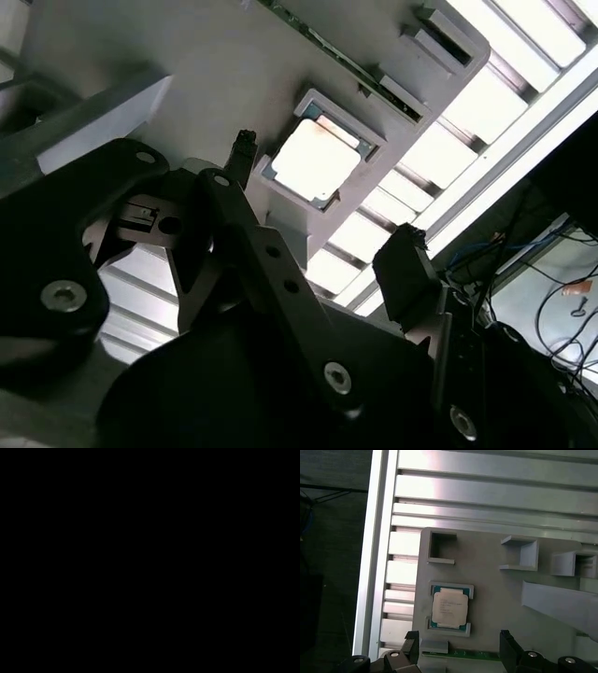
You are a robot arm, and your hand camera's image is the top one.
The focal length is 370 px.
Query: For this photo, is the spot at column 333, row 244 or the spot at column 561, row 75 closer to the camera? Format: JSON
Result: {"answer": "spot at column 561, row 75"}
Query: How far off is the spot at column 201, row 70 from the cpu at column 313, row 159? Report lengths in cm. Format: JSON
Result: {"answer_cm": 8.1}
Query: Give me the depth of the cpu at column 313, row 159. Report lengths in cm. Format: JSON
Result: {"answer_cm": 22.2}
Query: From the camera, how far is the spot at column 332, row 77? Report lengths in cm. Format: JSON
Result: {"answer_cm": 21.1}
